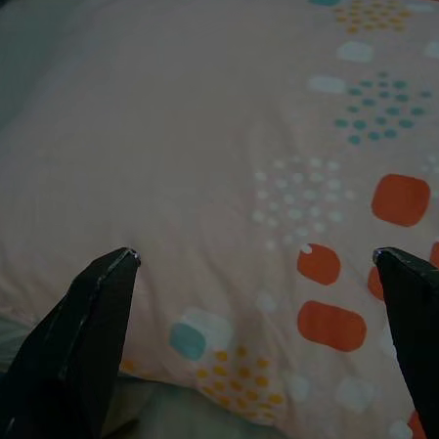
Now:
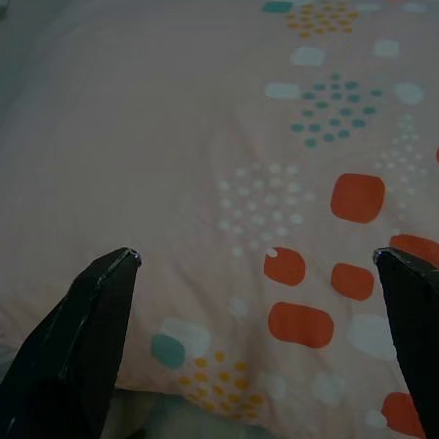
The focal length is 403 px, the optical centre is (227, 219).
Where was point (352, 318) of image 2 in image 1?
[386, 323]
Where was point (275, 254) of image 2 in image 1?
[309, 251]
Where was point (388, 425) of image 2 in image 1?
[413, 438]
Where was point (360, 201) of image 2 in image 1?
[403, 204]
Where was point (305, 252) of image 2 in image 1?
[341, 251]
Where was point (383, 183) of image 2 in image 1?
[429, 187]
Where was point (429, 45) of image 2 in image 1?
out of view
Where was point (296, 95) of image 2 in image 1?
[342, 90]
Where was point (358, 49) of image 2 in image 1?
[408, 48]
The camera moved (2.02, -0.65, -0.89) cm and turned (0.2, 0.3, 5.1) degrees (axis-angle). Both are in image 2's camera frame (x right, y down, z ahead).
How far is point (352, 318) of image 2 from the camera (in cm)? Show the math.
In image 1: (386, 323)
Lens distortion: small
Corrected for the turn = (386, 323) rotated by (-0.2, -0.3, -5.1) degrees = (392, 310)
Shift in x = 392 − 352 = 40 px
Pixels from centre = 392 − 227 = 165 px
Depth = (focal length × move right − pixels from centre × move ahead) ÷ shift = (403 × 2.02 − 165 × (-0.89)) ÷ 40 = (814.06 − (-146.85)) ÷ 40 = 960.91 ÷ 40 = 24.0 cm
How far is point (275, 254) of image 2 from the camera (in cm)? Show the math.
In image 1: (309, 251)
Lens distortion: small
Corrected for the turn = (309, 251) rotated by (-0.2, -0.3, -5.1) degrees = (309, 245)
Shift in x = 309 − 275 = 34 px
Pixels from centre = 309 − 227 = 82 px
Depth = (focal length × move right − pixels from centre × move ahead) ÷ shift = (403 × 2.02 − 82 × (-0.89)) ÷ 34 = (814.06 − (-72.98)) ÷ 34 = 887.04 ÷ 34 = 26.1 cm
